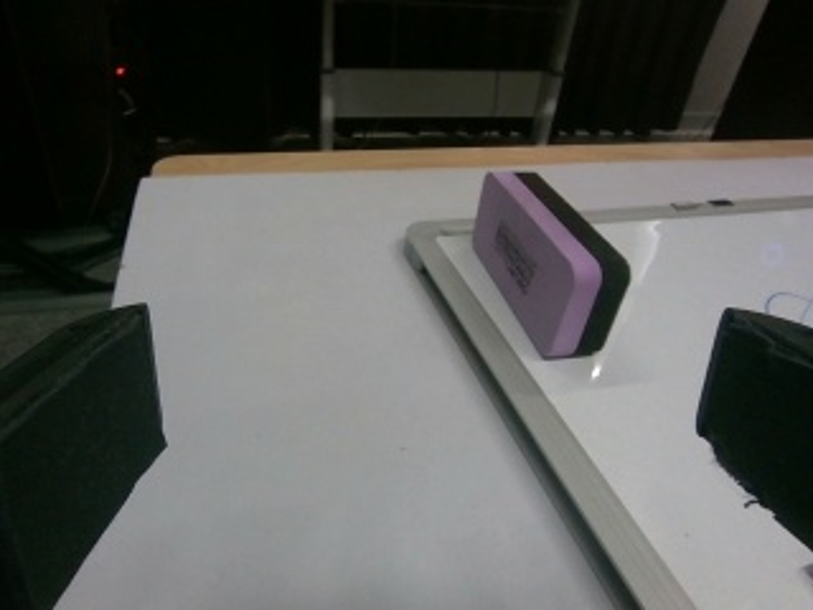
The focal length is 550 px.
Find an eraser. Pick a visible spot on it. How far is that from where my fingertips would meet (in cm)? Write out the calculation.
Where the fingertips would meet: pixel (423, 342), depth ≈ 11.4 cm
Eraser: pixel (557, 268), depth ≈ 24.2 cm
Forward = object depth − fingertip depth = 24.2 − 11.4 = 12.8 cm
Right of the fingertips ≈ 7.0 cm
Down from the fingertips ≈ -2.4 cm
Straight-line distance = √(forward² + right² + down²) = √(12.8² + 7.0² + (-2.4)²) = 14.8 cm
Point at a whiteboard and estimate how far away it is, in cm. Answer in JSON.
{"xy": [804, 260], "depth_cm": 35.3}
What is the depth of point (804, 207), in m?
0.420
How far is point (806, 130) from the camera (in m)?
1.128
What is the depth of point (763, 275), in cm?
33.4
